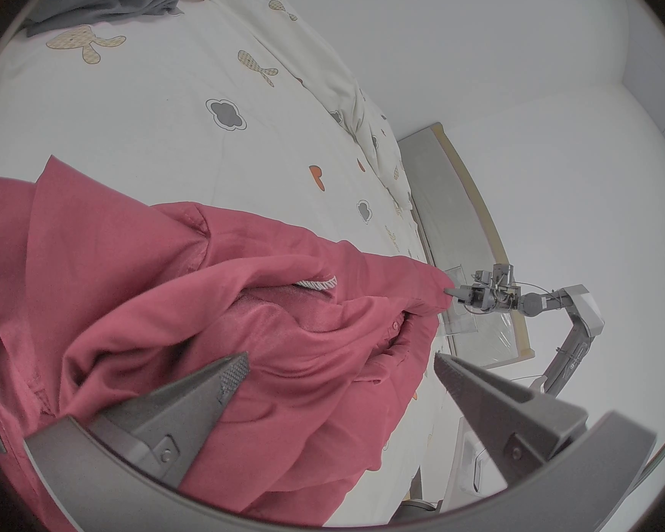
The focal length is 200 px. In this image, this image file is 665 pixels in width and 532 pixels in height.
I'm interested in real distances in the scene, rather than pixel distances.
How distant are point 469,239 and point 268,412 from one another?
1.125m

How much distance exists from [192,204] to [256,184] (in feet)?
0.262

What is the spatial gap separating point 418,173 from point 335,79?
93.1 centimetres

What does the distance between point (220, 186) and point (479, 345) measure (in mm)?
1137

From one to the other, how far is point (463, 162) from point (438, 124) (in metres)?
0.323

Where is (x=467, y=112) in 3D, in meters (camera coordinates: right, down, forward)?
(0.928, -1.059, 0.959)

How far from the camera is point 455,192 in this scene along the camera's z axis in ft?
3.161

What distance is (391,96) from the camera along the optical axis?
2.784ft

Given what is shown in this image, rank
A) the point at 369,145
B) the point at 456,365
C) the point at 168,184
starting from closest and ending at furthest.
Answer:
the point at 456,365 < the point at 168,184 < the point at 369,145

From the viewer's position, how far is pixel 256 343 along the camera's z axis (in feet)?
0.297

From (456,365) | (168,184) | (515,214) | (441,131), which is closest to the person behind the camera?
(456,365)

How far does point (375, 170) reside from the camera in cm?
57.6

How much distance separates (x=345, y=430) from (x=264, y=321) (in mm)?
83

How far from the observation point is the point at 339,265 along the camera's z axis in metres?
0.184

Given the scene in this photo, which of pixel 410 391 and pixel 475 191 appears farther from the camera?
pixel 475 191

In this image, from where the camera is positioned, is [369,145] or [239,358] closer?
[239,358]

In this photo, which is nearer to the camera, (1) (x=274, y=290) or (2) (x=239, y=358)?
(2) (x=239, y=358)

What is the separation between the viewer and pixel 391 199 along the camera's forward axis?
0.671 meters

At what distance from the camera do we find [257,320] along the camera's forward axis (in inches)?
3.59

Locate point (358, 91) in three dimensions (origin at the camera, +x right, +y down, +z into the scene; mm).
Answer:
(66, -464, 413)

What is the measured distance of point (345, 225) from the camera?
28.9cm

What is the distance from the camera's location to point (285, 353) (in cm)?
9.7

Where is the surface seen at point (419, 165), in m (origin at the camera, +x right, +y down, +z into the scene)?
(0.559, -0.644, 1.117)
